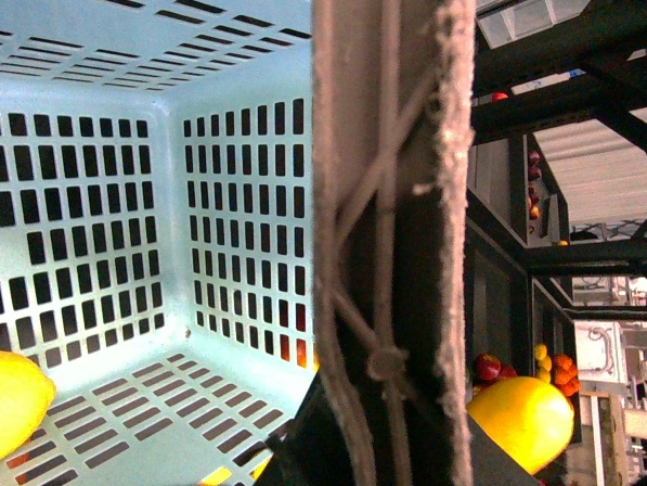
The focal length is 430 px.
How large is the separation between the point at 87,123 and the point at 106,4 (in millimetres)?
155

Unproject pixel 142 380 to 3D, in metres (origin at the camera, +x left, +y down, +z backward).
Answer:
(0.142, 0.108, -0.336)

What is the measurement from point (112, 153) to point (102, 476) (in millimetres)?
301

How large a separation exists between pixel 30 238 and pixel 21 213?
0.017 meters

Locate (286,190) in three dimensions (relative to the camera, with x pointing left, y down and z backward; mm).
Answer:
(25, -35, -292)

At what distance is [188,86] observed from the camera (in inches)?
12.06

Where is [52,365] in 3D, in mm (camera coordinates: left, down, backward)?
(192, 86, -301)

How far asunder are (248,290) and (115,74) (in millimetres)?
170

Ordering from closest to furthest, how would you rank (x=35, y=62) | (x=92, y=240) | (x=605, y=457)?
(x=605, y=457)
(x=35, y=62)
(x=92, y=240)

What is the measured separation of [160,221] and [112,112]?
3.53 inches

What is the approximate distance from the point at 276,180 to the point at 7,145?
6.58 inches

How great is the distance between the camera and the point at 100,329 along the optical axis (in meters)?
0.326

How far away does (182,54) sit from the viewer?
23.8cm

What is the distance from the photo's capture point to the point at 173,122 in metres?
0.338

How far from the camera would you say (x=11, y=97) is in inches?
10.25

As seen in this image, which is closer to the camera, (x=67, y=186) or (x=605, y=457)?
(x=605, y=457)

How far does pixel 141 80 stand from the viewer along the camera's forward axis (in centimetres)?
28.9

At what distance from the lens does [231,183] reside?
1.050ft

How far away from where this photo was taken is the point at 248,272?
32.8 centimetres

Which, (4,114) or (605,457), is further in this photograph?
(4,114)

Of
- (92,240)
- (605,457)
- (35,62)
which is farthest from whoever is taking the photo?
(92,240)

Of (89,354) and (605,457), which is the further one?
(89,354)

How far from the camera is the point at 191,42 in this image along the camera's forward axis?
0.218 m
